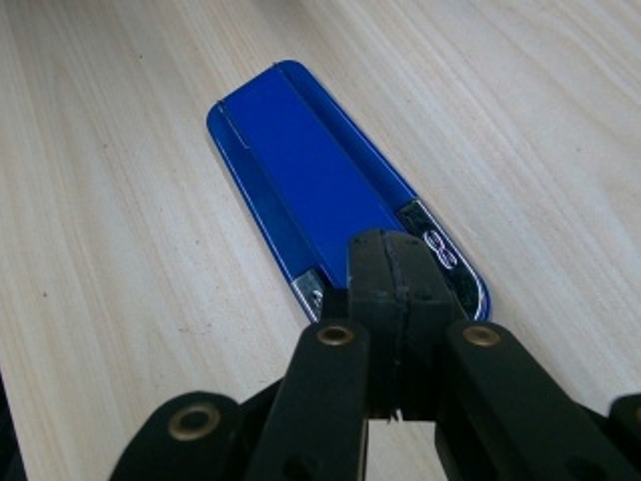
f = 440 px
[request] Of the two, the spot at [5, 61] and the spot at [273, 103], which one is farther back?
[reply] The spot at [5, 61], it's more distant.
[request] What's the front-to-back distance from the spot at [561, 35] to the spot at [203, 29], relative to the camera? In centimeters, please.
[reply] The spot at [203, 29] is farther by 4.0 cm.
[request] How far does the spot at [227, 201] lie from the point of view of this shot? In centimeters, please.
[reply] About 18.2 cm.
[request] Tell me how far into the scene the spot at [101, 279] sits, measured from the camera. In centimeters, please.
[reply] Looks like 18.5 cm.
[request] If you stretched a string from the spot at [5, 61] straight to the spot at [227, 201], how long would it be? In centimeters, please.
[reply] I'd say 15.4 cm.
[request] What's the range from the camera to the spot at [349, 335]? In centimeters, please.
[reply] The depth is 7.1 cm.
